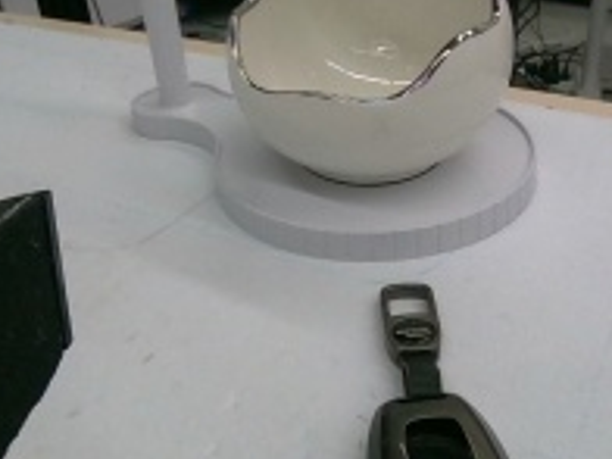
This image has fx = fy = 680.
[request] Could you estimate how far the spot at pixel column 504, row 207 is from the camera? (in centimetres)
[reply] 31
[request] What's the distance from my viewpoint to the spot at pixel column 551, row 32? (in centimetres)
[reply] 227
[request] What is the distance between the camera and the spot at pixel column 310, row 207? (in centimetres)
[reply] 31
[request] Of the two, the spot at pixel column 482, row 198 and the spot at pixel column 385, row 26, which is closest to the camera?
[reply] spot at pixel column 482, row 198
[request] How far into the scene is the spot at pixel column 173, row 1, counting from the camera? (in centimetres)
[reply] 40
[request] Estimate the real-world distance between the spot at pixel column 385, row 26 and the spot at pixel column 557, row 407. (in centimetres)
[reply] 22
